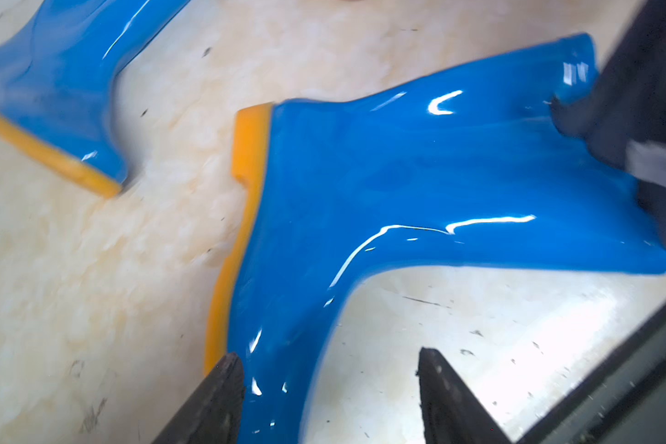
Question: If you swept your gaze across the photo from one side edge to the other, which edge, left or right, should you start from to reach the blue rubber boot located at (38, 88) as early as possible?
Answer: left

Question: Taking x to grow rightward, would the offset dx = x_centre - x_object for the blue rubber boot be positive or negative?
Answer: positive

